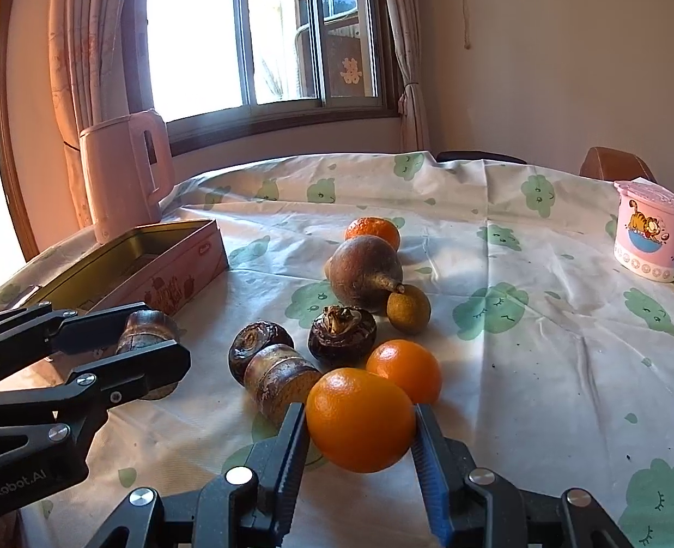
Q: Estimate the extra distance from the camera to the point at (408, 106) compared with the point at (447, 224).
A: Approx. 1778 mm.
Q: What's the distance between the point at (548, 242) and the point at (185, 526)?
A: Approx. 366 mm.
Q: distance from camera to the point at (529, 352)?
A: Approx. 161 mm.
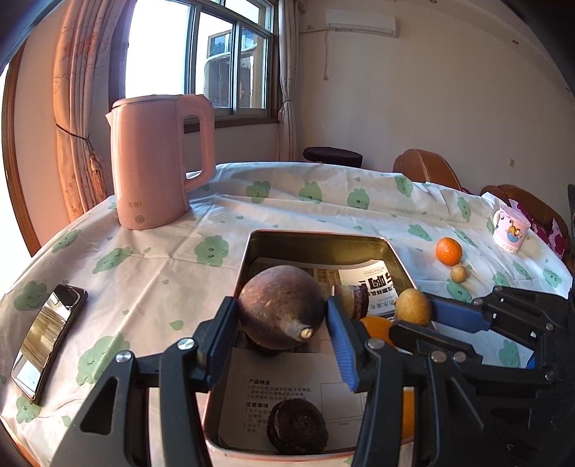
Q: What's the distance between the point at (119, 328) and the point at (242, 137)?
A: Approx. 1785 mm.
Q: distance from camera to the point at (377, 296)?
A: Approx. 202 mm.
